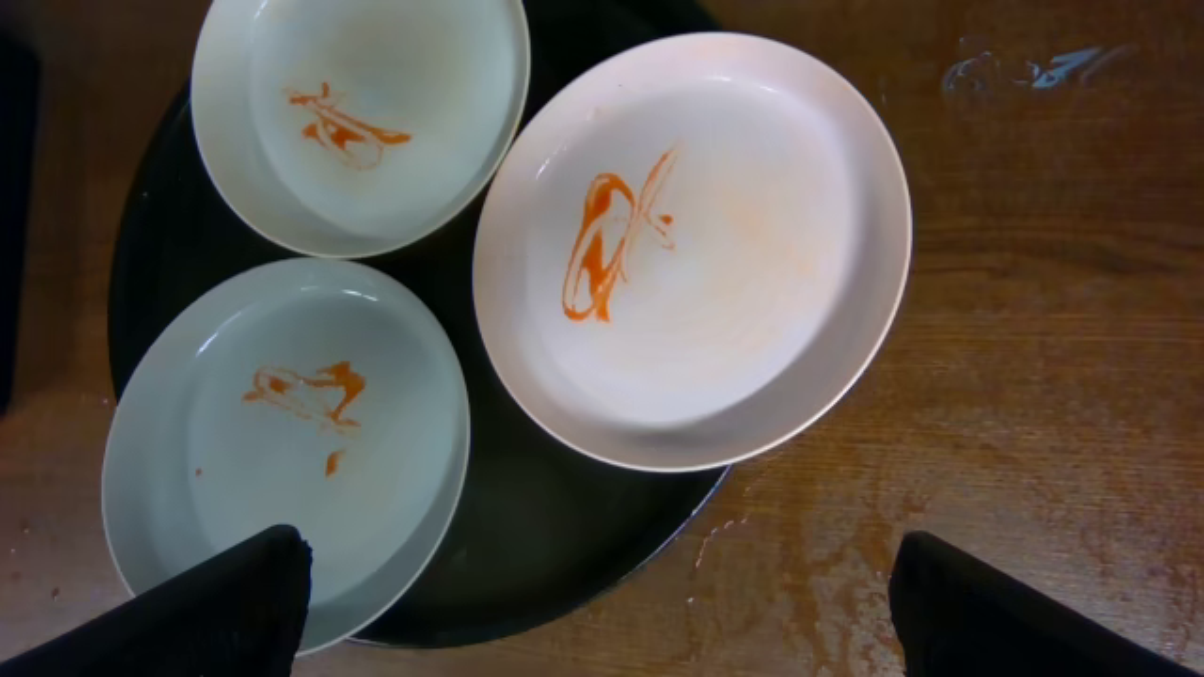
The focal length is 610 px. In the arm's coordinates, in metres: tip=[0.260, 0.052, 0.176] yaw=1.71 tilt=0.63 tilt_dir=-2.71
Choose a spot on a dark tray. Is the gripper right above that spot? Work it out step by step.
Dark tray: pixel (567, 519)
Going straight down, the gripper lands at: (682, 486)
Error right in the picture ~ -0.054 m
Error up in the picture ~ -0.017 m
Picture right, in the arm's axes = (cos(yaw), sin(yaw)) = (cos(1.71), sin(1.71)) = (-0.139, 0.990)
Picture up, in the arm's axes = (-sin(yaw), cos(yaw)) = (-0.990, -0.139)
Move = error right * picture right + error up * picture up = -0.054 * (-0.139, 0.990) + (-0.017) * (-0.990, -0.139) = (0.024, -0.051) m
Goal = tip + move = (0.260, 0.052) + (0.024, -0.051) = (0.284, 0.001) m
Length of the move = sqrt(0.024**2 + (-0.051)**2) = 0.056 m
Lined up (within 0.02 m)? 0.056 >= 0.02, so no
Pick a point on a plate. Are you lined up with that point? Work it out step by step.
Plate: pixel (691, 260)
Going straight down, the gripper lands at: (682, 486)
Error right in the picture ~ 0.006 m
Error up in the picture ~ 0.098 m
Picture right, in the arm's axes = (cos(yaw), sin(yaw)) = (cos(1.71), sin(1.71)) = (-0.139, 0.990)
Picture up, in the arm's axes = (-sin(yaw), cos(yaw)) = (-0.990, -0.139)
Move = error right * picture right + error up * picture up = 0.006 * (-0.139, 0.990) + 0.098 * (-0.990, -0.139) = (-0.098, -0.008) m
Goal = tip + move = (0.260, 0.052) + (-0.098, -0.008) = (0.162, 0.044) m
Length of the move = sqrt((-0.098)**2 + (-0.008)**2) = 0.098 m
Lined up (within 0.02 m)? 0.098 >= 0.02, so no
